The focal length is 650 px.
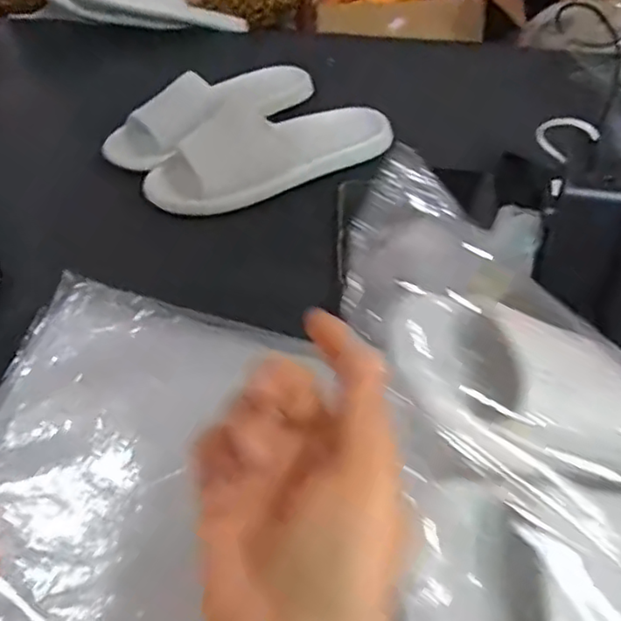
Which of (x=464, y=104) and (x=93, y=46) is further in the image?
(x=93, y=46)

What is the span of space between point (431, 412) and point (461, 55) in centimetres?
79.0

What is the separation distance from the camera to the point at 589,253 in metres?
0.561

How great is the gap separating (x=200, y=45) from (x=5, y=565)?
91.1cm

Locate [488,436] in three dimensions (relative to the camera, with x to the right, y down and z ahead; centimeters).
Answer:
(7.6, 5.4, 27.9)

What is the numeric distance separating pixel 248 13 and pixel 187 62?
199mm

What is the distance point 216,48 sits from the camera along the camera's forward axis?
1.109 metres

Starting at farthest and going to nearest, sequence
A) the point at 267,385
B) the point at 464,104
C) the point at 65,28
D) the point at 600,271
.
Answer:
1. the point at 65,28
2. the point at 464,104
3. the point at 600,271
4. the point at 267,385

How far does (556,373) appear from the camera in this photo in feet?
0.966

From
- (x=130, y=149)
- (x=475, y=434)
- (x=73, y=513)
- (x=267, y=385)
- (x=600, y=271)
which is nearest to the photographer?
(x=267, y=385)

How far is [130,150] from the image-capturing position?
0.810 metres

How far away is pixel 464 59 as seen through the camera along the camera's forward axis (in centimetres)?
92.7

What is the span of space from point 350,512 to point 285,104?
73.4 cm

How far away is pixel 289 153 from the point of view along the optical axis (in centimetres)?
74.1

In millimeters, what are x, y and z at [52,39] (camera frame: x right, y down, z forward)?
(-398, -419, 996)

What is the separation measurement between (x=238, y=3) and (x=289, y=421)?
3.739ft

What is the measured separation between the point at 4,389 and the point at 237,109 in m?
0.409

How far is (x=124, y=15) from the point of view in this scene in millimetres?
1035

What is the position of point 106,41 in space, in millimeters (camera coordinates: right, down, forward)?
(-329, -434, 1039)

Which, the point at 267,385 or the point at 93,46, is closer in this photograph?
the point at 267,385

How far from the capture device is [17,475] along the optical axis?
0.487 m

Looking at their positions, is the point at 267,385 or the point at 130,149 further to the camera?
the point at 130,149

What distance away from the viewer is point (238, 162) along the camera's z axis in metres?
0.731
